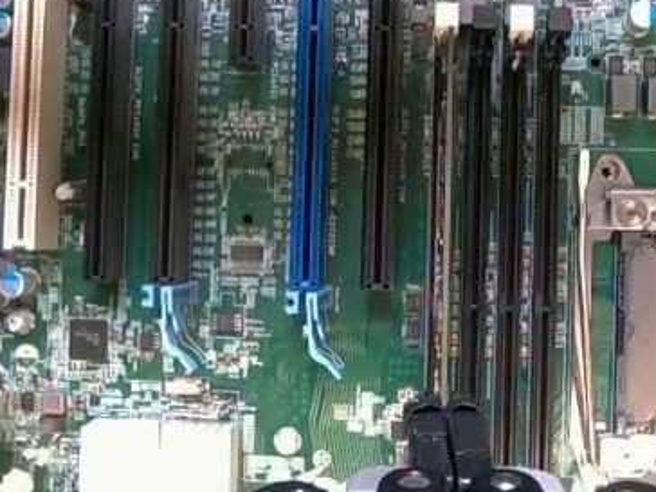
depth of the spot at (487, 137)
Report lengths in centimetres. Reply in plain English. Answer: Along the camera's viewing axis, the spot at (487, 137) is 20 centimetres out.
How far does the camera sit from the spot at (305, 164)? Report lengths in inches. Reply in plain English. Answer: The spot at (305, 164) lies at roughly 8 inches from the camera.
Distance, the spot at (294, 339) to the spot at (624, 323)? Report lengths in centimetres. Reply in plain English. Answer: Straight-line distance, the spot at (294, 339) to the spot at (624, 323): 10 centimetres.
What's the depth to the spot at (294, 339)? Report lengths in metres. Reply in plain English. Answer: The spot at (294, 339) is at a depth of 0.21 metres.
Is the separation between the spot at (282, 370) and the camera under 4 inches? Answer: nope
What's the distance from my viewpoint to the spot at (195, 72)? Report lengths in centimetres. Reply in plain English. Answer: The spot at (195, 72) has a depth from the camera of 21 centimetres.
